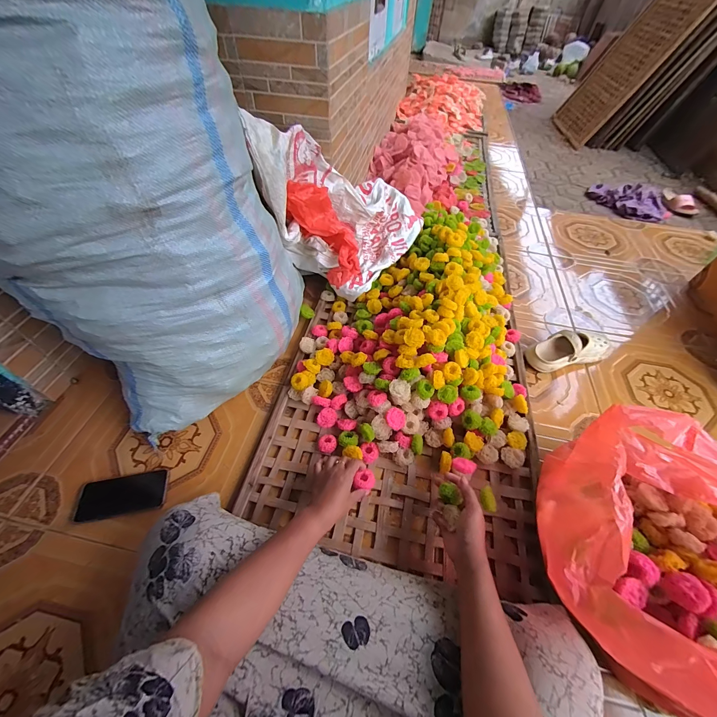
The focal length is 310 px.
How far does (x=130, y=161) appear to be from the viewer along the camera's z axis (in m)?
0.372

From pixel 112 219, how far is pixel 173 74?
0.188 m

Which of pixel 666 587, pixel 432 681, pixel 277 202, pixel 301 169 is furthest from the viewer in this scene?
pixel 301 169

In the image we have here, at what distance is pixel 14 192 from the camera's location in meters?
0.347

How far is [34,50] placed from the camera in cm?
29.7

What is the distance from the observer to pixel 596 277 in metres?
1.153

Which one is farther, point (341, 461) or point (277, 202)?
point (277, 202)

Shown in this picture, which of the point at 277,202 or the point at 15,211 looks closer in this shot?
the point at 15,211

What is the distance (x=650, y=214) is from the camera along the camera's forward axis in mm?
1637

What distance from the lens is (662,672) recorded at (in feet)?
1.035

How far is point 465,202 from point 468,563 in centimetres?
144.6

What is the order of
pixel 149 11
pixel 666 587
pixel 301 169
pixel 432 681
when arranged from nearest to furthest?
pixel 149 11 → pixel 432 681 → pixel 666 587 → pixel 301 169

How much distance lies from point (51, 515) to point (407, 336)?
782mm

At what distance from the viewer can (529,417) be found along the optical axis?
0.732m

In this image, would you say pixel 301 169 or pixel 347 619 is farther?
pixel 301 169

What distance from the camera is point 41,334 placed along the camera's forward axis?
2.235 feet

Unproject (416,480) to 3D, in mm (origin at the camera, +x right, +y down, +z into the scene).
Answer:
(122, 257, 650)

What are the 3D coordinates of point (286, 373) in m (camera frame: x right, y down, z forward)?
(-0.189, 0.040, 0.807)

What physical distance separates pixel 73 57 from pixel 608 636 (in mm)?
851

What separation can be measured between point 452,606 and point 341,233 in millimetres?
856

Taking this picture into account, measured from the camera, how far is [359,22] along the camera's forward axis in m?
0.886

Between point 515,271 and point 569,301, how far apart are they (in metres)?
0.212

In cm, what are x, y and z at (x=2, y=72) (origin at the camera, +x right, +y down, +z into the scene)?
(-33.9, -27.2, 29.4)
